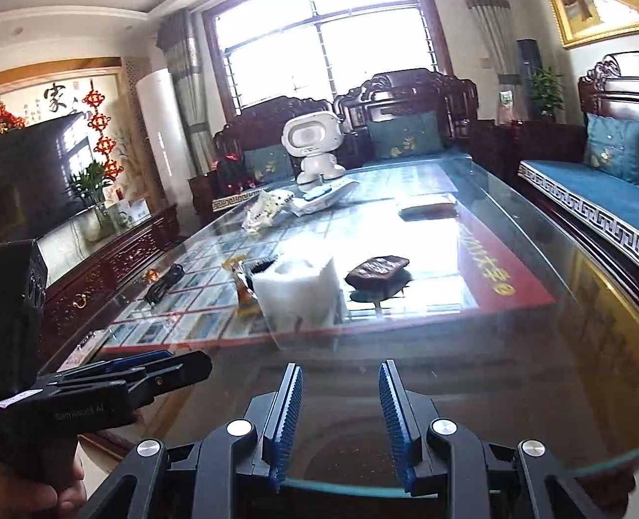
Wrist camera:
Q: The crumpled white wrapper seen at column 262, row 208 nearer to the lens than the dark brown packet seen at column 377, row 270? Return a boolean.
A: false
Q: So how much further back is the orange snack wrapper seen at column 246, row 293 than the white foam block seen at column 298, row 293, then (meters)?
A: 0.07
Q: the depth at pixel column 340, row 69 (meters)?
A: 2.24
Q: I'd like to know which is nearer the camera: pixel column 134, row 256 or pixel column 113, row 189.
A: pixel column 134, row 256
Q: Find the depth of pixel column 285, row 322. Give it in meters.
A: 0.36
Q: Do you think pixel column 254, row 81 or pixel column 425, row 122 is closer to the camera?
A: pixel column 425, row 122
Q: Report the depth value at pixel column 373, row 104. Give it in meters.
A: 2.16
